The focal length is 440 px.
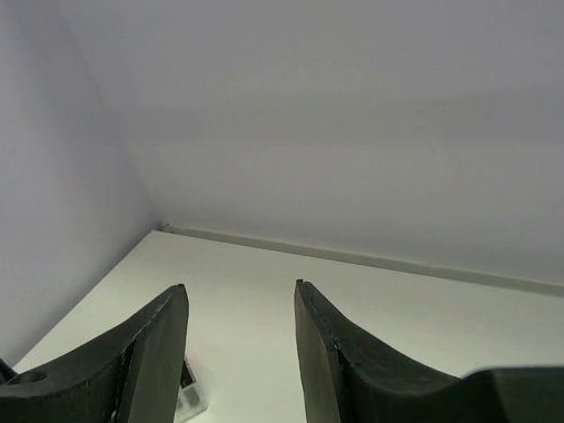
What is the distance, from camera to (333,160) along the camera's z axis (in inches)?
28.26

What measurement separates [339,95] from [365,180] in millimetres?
144

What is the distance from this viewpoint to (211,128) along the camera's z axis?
79.3 centimetres

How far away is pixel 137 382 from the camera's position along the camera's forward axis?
0.261 ft

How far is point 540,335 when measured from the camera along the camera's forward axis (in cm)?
59.7

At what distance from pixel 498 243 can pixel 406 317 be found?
17.6 centimetres

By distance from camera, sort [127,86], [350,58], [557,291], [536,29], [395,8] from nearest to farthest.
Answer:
[536,29] < [395,8] < [350,58] < [557,291] < [127,86]

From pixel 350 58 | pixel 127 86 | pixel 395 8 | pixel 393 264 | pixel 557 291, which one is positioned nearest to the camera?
pixel 395 8

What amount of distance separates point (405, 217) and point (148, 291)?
492mm

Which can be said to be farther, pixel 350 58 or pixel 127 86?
pixel 127 86

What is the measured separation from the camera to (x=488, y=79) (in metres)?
0.547

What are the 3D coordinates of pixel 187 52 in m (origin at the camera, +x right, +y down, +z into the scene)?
(-0.154, -0.258, 0.720)

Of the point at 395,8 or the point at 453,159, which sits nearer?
the point at 395,8

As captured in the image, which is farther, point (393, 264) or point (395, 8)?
point (393, 264)

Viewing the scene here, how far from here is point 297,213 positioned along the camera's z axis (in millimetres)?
819

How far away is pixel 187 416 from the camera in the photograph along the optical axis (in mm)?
586

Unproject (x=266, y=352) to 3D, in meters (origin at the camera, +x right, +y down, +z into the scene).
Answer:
(-0.024, 0.215, 0.661)

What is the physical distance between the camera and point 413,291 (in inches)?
27.76

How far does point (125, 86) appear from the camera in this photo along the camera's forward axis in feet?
2.715

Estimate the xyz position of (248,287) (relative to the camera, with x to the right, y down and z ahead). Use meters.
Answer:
(-0.061, 0.138, 0.788)

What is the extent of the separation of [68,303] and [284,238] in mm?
452

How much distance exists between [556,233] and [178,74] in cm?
62.7

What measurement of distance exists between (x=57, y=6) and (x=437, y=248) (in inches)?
30.66
